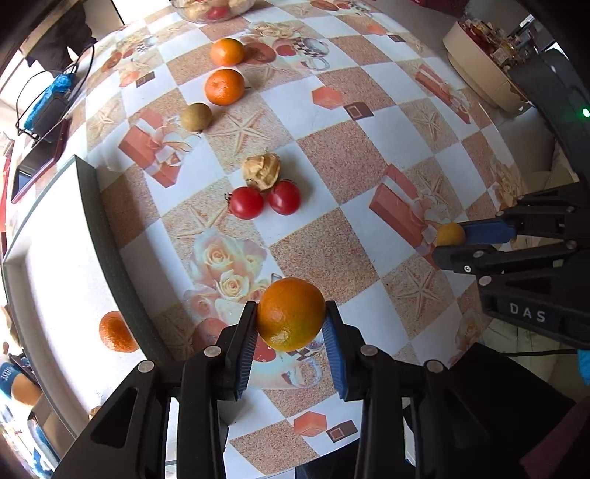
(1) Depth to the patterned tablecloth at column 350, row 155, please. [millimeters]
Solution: 176 mm
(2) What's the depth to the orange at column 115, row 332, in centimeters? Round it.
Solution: 12 cm
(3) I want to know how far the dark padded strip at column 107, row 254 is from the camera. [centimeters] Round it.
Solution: 14 cm
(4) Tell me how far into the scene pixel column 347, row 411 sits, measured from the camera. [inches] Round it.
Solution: 6 in
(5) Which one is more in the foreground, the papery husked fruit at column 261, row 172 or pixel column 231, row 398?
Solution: pixel column 231, row 398
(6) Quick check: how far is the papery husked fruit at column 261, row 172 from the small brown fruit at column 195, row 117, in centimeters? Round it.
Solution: 8 cm
